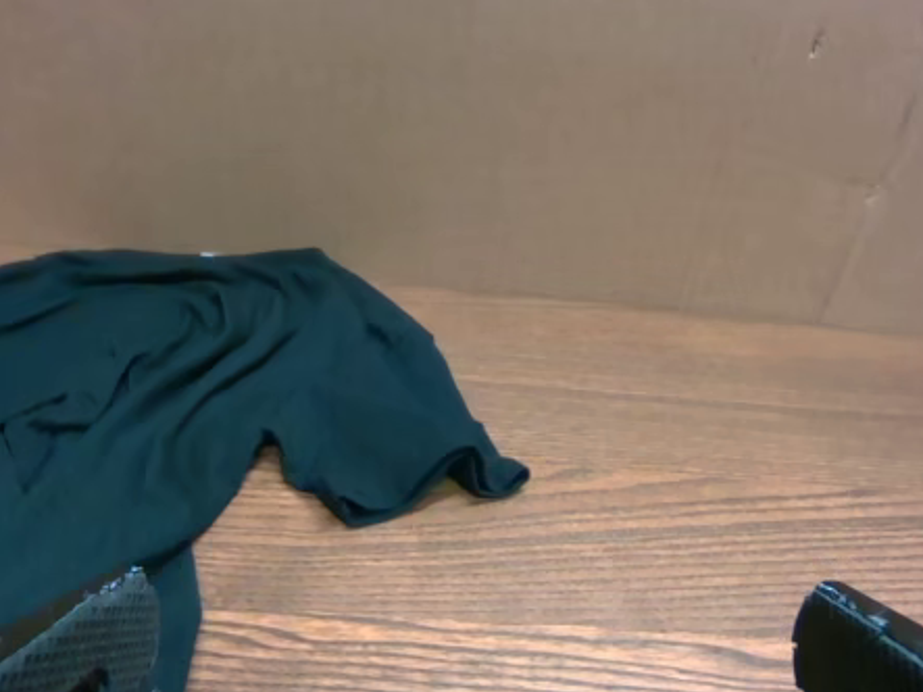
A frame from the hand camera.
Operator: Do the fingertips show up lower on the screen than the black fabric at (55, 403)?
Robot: Yes
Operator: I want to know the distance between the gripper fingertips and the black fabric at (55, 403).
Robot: Approx. 36.4 cm
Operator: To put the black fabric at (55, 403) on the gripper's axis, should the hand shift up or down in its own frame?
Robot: Down
